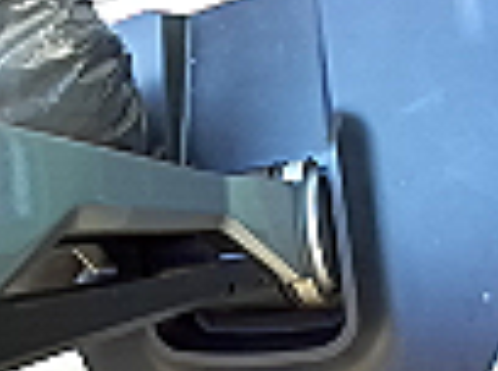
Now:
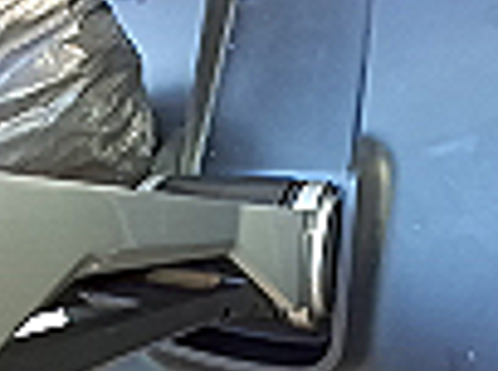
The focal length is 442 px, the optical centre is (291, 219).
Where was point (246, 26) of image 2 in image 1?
[204, 40]
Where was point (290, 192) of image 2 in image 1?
[274, 171]
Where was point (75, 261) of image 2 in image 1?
[66, 212]
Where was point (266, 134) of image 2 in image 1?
[243, 134]
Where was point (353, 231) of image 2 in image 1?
[344, 200]
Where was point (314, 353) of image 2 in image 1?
[332, 331]
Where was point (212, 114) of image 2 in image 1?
[188, 125]
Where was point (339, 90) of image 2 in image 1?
[304, 77]
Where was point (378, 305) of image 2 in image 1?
[384, 268]
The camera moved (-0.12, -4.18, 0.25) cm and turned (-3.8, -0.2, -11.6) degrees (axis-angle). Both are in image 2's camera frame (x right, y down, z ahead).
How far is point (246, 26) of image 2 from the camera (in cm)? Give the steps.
Match in image 1: (204, 40)
Lens distortion: small
With the camera's turn undone = (204, 40) rotated by (3.8, 0.2, 11.6) degrees = (245, -9)
Disparity in y = -9 - 26 = -35 px
Pixels from centre = -9 - 219 = -228 px
Depth = (focal length * move down - pixels from centre * move ahead) / disparity = (442 * (-4.18) - (-228) * 0.25) / (-35) = (-1847.56 - (-57)) / (-35) = -1790.56 / (-35) = 51.2 cm
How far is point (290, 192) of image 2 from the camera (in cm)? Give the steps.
Match in image 1: (274, 171)
Lens distortion: small
With the camera's turn undone = (274, 171) rotated by (3.8, 0.2, 11.6) degrees = (288, 139)
Disparity in y = 139 - 192 = -53 px
Pixels from centre = 139 - 219 = -80 px
Depth = (focal length * move down - pixels from centre * move ahead) / disparity = (442 * (-4.18) - (-80) * 0.25) / (-53) = (-1847.56 - (-20)) / (-53) = -1827.56 / (-53) = 34.5 cm
